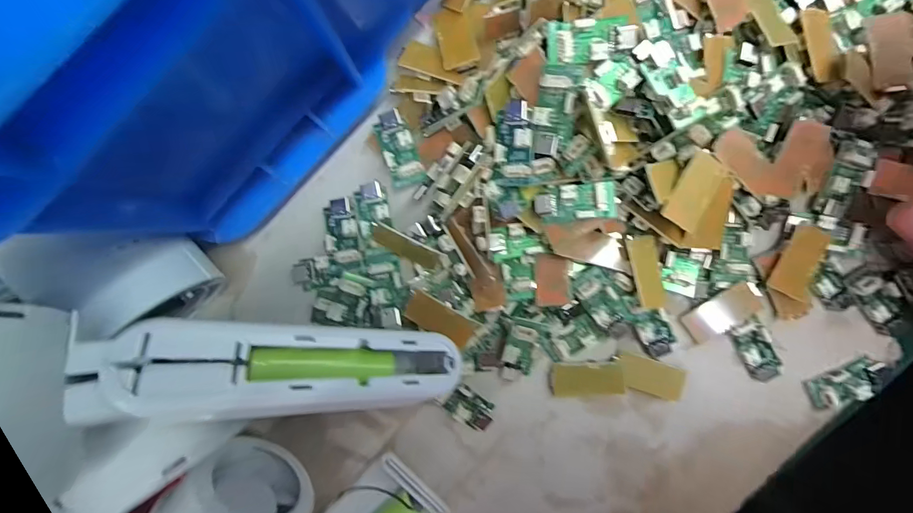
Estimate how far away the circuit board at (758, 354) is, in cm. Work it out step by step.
Edge pixels: (744, 323), (770, 380)
Physical size ≈ 2.8 cm
Size in the image = sqrt((770 - 744)^2 + (380 - 323)^2) = 63 px
Focal length ≈ 400 px
Distance from the camera = focal length * physical size / size in the image = 400 * 2.8 / 63 = 17.8 cm
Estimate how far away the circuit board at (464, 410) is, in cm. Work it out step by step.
Edge pixels: (450, 394), (491, 423)
Physical size ≈ 2.2 cm
Size in the image = sqrt((491 - 450)^2 + (423 - 394)^2) = 50 px
Distance from the camera = focal length * physical size / size in the image = 400 * 2.2 / 50 = 17.6 cm
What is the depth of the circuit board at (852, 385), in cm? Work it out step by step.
Edge pixels: (810, 402), (891, 366)
Physical size ≈ 3.8 cm
Size in the image = sqrt((891 - 810)^2 + (402 - 366)^2) = 89 px
Distance from the camera = focal length * physical size / size in the image = 400 * 3.8 / 89 = 17.1 cm
